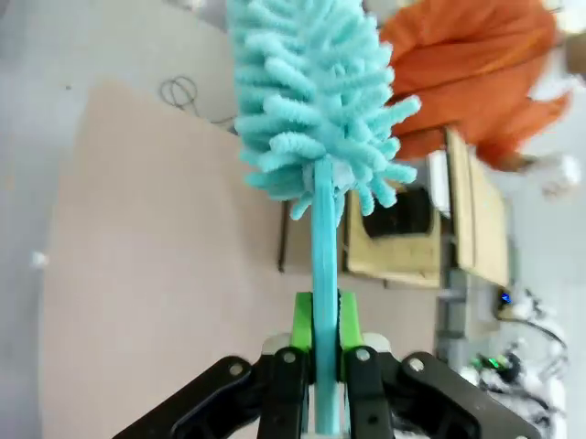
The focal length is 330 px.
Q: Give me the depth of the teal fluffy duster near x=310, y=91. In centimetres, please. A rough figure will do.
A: Along the camera's viewing axis, the teal fluffy duster near x=310, y=91 is 13 centimetres out.
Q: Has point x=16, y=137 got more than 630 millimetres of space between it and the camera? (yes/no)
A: yes
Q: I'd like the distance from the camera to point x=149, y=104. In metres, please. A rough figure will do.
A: In camera coordinates, point x=149, y=104 has a depth of 0.47 metres.
